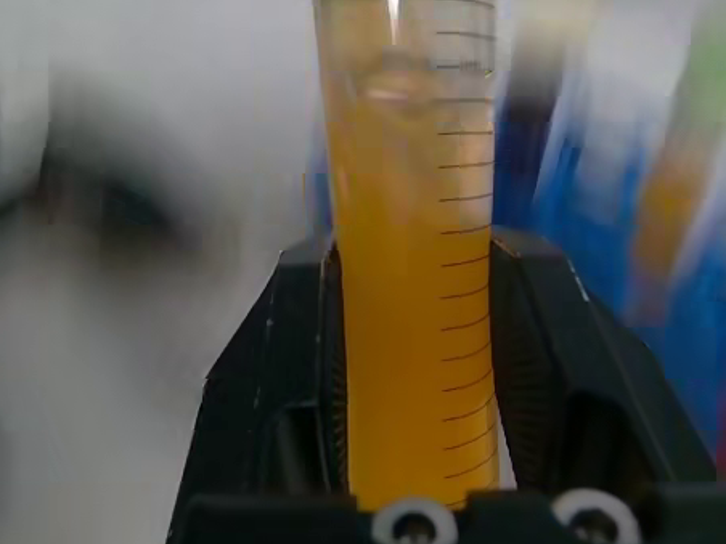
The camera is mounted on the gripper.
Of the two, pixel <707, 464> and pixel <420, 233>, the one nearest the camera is pixel <707, 464>.
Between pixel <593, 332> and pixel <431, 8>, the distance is five centimetres.
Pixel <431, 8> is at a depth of eight centimetres.
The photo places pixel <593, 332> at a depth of seven centimetres.
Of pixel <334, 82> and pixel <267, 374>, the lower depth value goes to pixel <267, 374>.
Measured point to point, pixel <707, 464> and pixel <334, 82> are six centimetres apart.
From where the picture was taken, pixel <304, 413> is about seven centimetres away.
